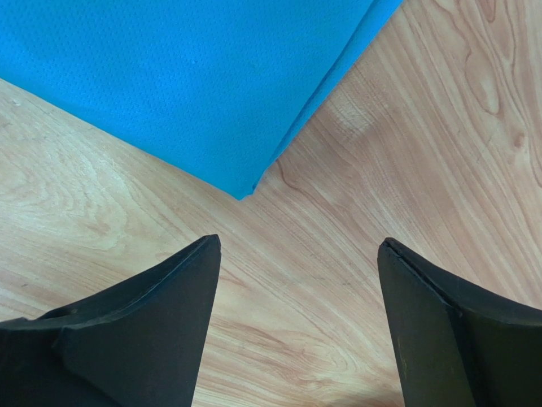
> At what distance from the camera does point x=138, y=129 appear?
15.2 centimetres
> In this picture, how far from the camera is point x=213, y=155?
16.5 centimetres
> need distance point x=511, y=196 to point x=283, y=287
16.8 centimetres
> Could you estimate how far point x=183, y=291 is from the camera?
10.9 centimetres
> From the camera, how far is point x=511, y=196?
23.7 centimetres
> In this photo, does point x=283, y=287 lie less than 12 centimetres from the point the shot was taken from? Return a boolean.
false
